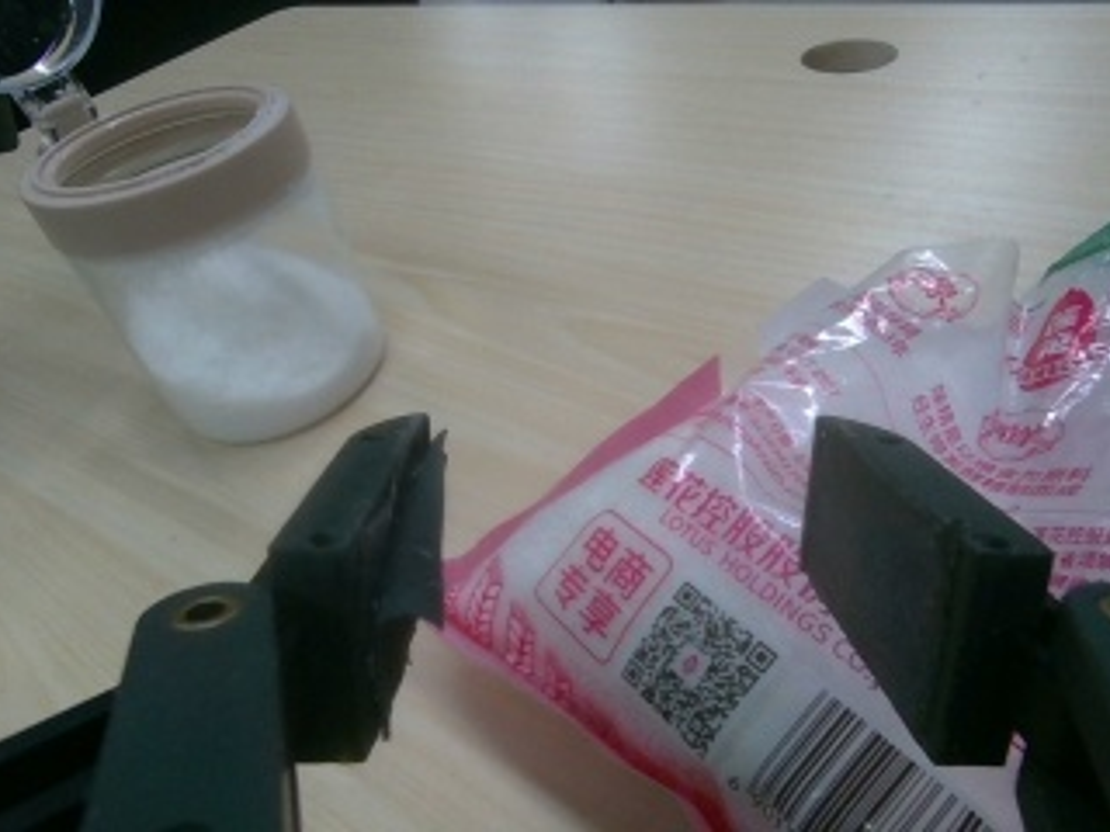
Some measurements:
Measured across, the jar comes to 7.0 centimeters.
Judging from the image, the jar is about 11.2 centimeters long.
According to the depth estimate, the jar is 19.1 centimeters from the camera.
